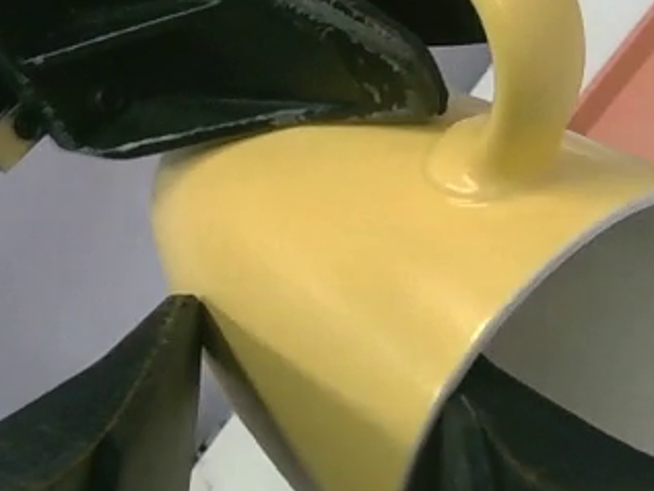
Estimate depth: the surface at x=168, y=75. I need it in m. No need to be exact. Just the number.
0.15

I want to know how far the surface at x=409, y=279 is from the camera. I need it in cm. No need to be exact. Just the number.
10

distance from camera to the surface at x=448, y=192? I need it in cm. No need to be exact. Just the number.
11

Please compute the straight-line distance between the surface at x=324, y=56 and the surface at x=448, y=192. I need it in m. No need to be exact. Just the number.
0.03

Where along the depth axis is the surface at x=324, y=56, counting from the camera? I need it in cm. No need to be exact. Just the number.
12

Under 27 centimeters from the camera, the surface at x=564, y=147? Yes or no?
Yes.

